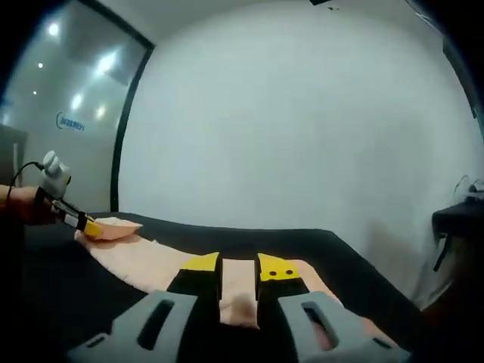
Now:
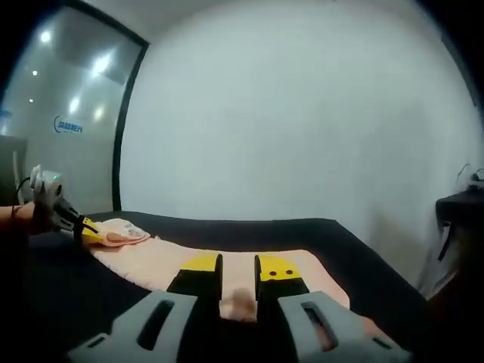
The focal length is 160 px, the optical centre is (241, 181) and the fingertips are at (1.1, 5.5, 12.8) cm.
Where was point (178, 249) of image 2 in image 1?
[174, 253]
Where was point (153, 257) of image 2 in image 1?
[149, 259]
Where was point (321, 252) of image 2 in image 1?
[317, 262]
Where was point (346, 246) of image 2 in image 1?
[342, 257]
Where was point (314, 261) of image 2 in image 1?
[310, 270]
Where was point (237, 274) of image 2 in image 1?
[235, 281]
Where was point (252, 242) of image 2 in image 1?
[250, 250]
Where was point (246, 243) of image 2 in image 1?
[243, 251]
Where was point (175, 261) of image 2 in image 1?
[171, 265]
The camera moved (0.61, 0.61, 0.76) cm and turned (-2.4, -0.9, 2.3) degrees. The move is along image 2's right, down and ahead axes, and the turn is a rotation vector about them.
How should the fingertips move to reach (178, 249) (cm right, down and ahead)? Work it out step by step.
Match in image 1: (174, 253)
Lens distortion: too large to triangulate
Depth by eye ≈ 28.2 cm
Right of the camera ≈ -12.8 cm
Down from the camera ≈ 13.8 cm
From the fingertips = (right, down, depth) - fingertips = (-12.8, 13.8, 28.2) - (1.1, 5.5, 12.8) = (-13.9, 8.3, 15.4) cm
Would the fingertips close on that exact spot? no
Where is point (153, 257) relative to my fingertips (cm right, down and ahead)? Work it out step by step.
Match in image 1: (149, 259)
Lens distortion: too large to triangulate
Depth by eye ≈ 22.8 cm
Right of the camera ≈ -15.5 cm
Down from the camera ≈ 13.5 cm
From the fingertips = (right, down, depth) - fingertips = (-15.5, 13.5, 22.8) - (1.1, 5.5, 12.8) = (-16.6, 8.0, 10.0) cm
Would the fingertips close on that exact spot? no
